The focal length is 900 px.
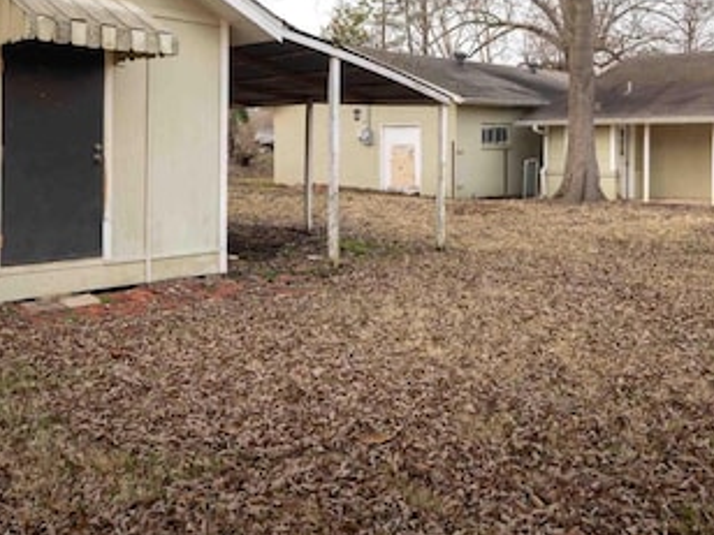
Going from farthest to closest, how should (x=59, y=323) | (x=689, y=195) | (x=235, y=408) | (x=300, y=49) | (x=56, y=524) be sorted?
1. (x=689, y=195)
2. (x=300, y=49)
3. (x=59, y=323)
4. (x=235, y=408)
5. (x=56, y=524)

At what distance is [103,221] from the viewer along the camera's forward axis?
8530 mm

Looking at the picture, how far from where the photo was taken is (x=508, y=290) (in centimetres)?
940

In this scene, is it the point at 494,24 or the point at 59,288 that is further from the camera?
the point at 494,24

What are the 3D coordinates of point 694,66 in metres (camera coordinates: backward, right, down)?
(-24.33, 9.11, -5.44)

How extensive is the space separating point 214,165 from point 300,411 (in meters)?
4.70

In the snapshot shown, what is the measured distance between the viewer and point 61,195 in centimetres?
818

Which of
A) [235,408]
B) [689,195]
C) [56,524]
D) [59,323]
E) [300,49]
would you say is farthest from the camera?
[689,195]

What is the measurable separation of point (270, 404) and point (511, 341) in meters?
2.41

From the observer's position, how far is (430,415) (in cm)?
522

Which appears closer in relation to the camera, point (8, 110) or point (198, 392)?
point (198, 392)

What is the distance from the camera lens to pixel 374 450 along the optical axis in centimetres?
467

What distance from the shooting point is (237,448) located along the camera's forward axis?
4.68 m

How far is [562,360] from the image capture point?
21.4 ft

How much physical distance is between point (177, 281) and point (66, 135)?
6.23ft

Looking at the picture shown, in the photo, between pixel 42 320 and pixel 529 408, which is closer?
pixel 529 408

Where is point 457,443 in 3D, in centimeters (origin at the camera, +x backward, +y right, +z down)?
(-476, 53, 93)

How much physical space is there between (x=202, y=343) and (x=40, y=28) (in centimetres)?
268

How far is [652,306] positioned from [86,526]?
6.27 meters

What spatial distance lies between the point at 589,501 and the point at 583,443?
2.53 ft

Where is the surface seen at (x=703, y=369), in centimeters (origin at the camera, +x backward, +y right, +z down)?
(-628, 243, 72)

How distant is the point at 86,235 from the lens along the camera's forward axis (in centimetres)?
841

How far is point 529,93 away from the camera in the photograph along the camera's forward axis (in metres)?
26.0
